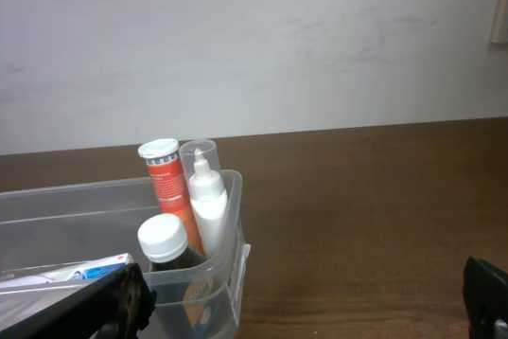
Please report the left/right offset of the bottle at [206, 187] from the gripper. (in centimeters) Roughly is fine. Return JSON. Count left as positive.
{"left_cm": 7}
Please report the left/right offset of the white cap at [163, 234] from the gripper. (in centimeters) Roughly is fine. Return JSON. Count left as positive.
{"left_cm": 9}
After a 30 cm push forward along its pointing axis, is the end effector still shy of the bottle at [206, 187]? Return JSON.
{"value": false}
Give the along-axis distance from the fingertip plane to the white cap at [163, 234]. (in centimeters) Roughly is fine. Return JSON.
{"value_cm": 10}
